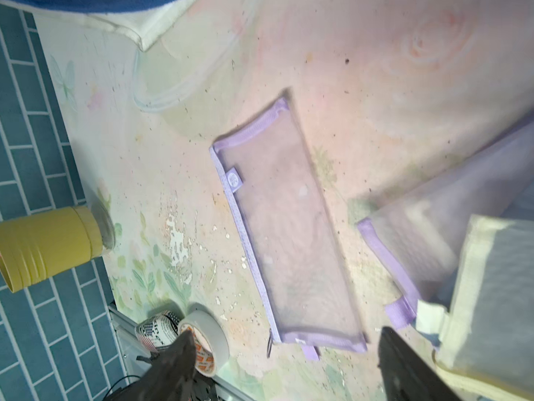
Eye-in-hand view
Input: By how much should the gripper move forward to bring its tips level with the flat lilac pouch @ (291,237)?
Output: Approximately 15.1 centimetres
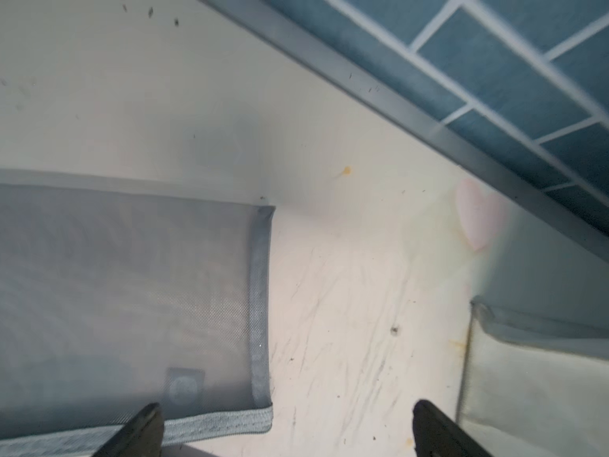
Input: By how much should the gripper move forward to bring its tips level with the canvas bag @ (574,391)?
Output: Approximately 3.8 centimetres
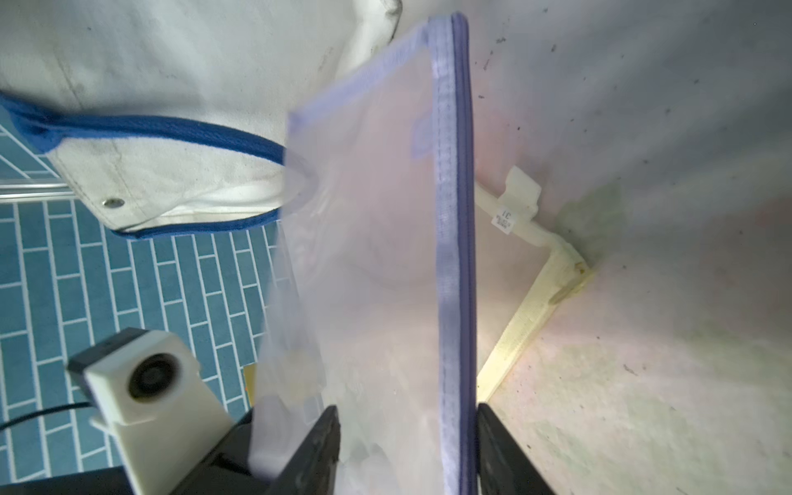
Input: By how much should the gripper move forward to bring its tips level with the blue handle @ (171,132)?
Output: Approximately 12.5 centimetres
